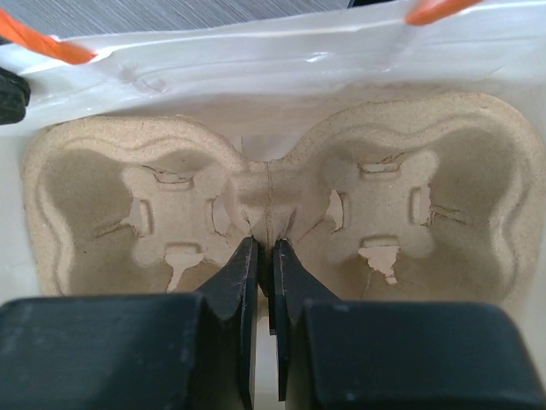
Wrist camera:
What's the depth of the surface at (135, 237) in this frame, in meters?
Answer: approximately 0.183m
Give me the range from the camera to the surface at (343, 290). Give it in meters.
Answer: approximately 0.172m
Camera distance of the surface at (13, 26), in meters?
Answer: approximately 0.065m
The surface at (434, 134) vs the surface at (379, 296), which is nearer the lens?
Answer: the surface at (434, 134)
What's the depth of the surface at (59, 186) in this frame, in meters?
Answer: approximately 0.148m
